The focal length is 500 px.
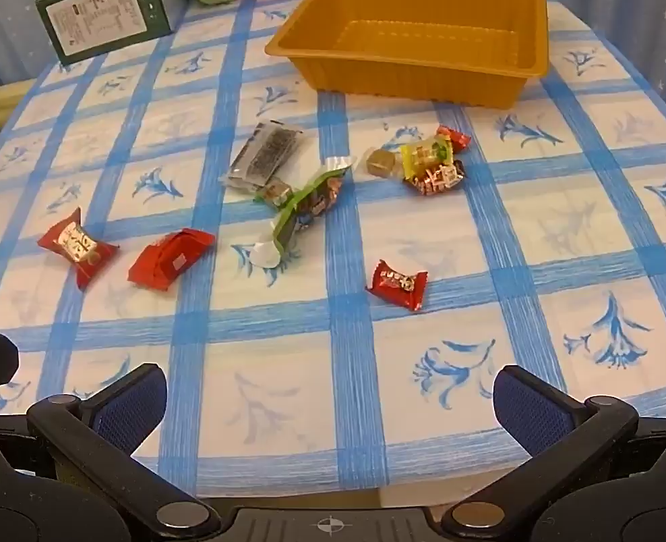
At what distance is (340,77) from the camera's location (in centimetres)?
48.3

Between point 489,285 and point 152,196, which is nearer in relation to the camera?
point 489,285

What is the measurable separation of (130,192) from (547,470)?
0.477 meters

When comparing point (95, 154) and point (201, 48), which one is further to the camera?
point (201, 48)

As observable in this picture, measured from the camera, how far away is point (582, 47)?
0.506 metres

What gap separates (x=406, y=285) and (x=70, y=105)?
544mm

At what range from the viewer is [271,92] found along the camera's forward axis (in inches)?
20.96

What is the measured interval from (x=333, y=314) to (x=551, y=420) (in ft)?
0.844

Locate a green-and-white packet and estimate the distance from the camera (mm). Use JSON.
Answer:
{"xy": [305, 208], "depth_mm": 384}

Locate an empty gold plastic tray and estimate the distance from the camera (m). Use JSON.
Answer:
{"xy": [323, 54], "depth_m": 0.444}

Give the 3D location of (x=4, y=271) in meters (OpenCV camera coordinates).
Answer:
(-0.331, 0.004, 0.432)

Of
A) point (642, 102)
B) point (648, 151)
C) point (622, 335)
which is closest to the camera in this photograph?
point (622, 335)

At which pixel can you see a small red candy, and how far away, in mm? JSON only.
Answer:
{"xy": [396, 285], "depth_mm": 338}

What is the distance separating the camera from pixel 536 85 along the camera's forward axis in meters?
0.473

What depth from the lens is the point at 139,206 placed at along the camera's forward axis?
0.454 m

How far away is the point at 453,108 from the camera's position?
469 mm

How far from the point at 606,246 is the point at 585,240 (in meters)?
0.017

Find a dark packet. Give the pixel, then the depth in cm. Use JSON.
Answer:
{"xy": [263, 154], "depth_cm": 43.7}

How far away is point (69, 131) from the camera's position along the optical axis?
0.563 meters

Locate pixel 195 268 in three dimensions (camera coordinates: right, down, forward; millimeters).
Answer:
(-111, -1, 397)

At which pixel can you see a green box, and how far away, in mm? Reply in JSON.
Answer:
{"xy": [108, 7], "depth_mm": 629}

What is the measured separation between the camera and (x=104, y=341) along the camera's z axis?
0.365 metres
